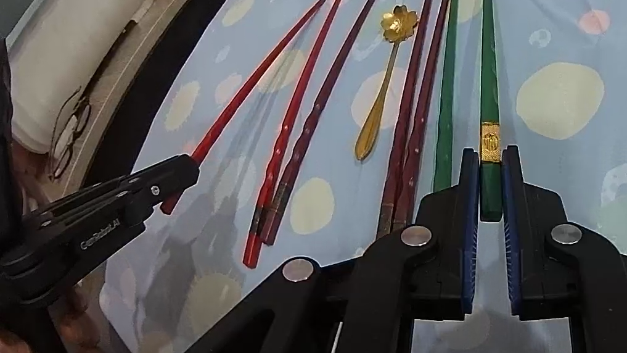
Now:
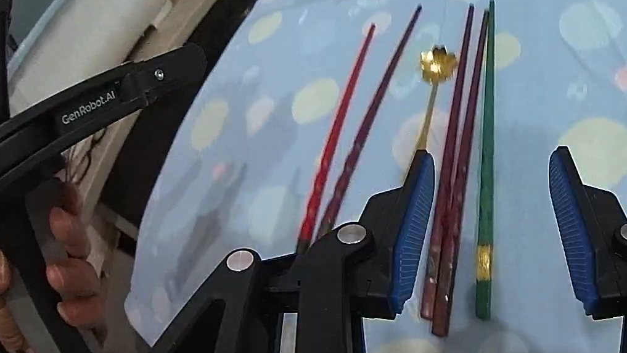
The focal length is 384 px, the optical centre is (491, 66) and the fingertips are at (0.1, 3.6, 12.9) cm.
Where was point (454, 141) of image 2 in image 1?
[412, 94]
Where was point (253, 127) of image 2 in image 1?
[220, 103]
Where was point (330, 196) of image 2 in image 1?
[288, 159]
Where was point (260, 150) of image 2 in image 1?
[226, 123]
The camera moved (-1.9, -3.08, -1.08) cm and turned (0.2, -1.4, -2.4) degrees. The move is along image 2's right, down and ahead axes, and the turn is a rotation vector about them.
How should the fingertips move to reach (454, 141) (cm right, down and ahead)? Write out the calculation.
Same point in image 1: (412, 94)
Lens distortion: small
Corrected for the turn = (412, 94) rotated by (-0.2, 1.4, 2.4) degrees = (421, 92)
Disparity in y = 92 − 141 = -49 px
Pixels from centre = 92 − 66 = 26 px
Depth = (focal length × move down − pixels from centre × move ahead) ÷ disparity = (384 × (-3.08) − 26 × (-1.08)) ÷ (-49) = (-1182.72 − (-28.08)) ÷ (-49) = -1154.64 ÷ (-49) = 23.6 cm
Right of the camera = (x − centre x) × depth ÷ focal length = (454 − 491) × 23.6 ÷ 384 = -2.3 cm
Down from the camera = (y − centre y) × depth ÷ focal length = (141 − 66) × 23.6 ÷ 384 = 4.6 cm
From the fingertips = (right, down, depth) − fingertips = (-2.3, 4.6, 23.6) − (0.1, 3.6, 12.9) = (-2.4, 1.0, 10.7) cm
Between the fingers? no
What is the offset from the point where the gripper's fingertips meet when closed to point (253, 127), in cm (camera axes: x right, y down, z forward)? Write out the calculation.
Same point in image 1: (220, 103)
Lens distortion: too large to triangulate
Estimated depth ≈ 29.1 cm
Right of the camera ≈ -21.3 cm
Down from the camera ≈ 5.4 cm
From the fingertips = (right, down, depth) − fingertips = (-21.3, 5.4, 29.1) − (0.1, 3.6, 12.9) = (-21.4, 1.8, 16.2) cm
Between the fingers? no
